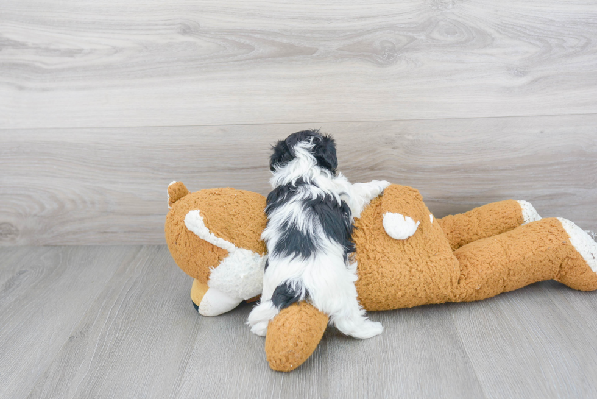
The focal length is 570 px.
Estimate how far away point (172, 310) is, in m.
0.78
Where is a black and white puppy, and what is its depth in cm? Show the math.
Position in the image: (312, 234)
Edges: (308, 130), (330, 322)
Size in the image = sqrt((330 - 308)^2 + (322 - 130)^2) = 193 px
Actual size ≈ 23.0 cm
Distance from the camera = focal length * actual size / size in the image = 570 * 23.0 / 193 = 67.9 cm
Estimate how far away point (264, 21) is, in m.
0.85
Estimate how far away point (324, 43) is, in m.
0.85
